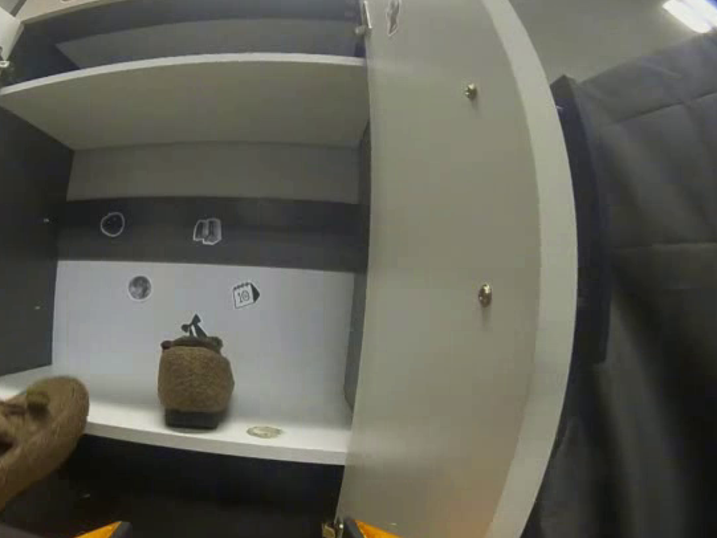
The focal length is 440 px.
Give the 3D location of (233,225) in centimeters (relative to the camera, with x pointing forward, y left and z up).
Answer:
(63.7, 18.9, 8.0)

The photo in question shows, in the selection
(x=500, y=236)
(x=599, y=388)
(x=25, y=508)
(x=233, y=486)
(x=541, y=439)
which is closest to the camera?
(x=541, y=439)

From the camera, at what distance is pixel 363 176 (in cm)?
59.0

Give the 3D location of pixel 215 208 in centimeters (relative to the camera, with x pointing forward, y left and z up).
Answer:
(63.5, 21.7, 11.3)

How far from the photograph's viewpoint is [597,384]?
34.07 inches

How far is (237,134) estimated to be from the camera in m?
0.620

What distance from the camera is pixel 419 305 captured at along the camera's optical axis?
0.229 m

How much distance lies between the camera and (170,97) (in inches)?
18.73

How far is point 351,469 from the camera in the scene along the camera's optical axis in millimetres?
327

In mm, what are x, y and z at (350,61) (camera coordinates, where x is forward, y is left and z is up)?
(427, -9, 266)

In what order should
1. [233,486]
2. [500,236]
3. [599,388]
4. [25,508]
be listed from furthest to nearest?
[599,388], [233,486], [25,508], [500,236]

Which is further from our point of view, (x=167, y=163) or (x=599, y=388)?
(x=599, y=388)

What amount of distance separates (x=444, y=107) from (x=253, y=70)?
1.076 ft

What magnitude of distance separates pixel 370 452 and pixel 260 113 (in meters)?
0.498

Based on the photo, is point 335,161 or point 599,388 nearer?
point 335,161

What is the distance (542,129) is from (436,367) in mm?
125

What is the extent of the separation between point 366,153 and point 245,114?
176 mm

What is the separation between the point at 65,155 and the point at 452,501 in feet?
2.481

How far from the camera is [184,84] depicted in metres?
0.447

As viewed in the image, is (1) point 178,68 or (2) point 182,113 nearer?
(1) point 178,68

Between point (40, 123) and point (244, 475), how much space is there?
27.40 inches

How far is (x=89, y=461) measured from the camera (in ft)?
1.685

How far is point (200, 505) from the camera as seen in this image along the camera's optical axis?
47.7cm
